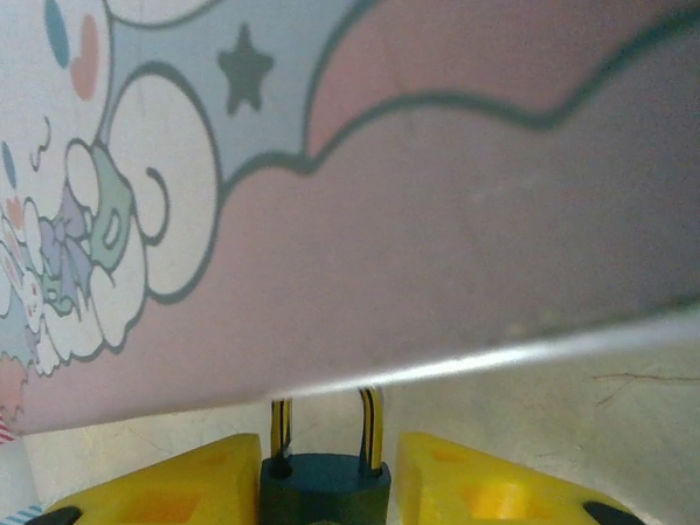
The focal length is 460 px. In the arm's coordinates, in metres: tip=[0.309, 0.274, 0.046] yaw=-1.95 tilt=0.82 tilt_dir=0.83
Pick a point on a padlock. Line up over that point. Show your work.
Padlock: pixel (321, 502)
Going straight down, the gripper lands at: (327, 455)
Error right in the picture ≈ 0.008 m
Error up in the picture ≈ -0.001 m
Picture right, in the arm's axes = (cos(yaw), sin(yaw)) = (cos(-1.95), sin(-1.95)) = (-0.370, -0.929)
Picture up, in the arm's axes = (-sin(yaw), cos(yaw)) = (0.929, -0.370)
Move = error right · picture right + error up · picture up = 0.008 · (-0.370, -0.929) + (-0.001) · (0.929, -0.370) = (-0.004, -0.007) m
New position = tip + move = (0.309, 0.274) + (-0.004, -0.007) = (0.305, 0.267) m
Length of the move = √((-0.004)² + (-0.007)²) = 0.008 m
Lined up already (within 0.02 m)? 0.008 < 0.02, so yes
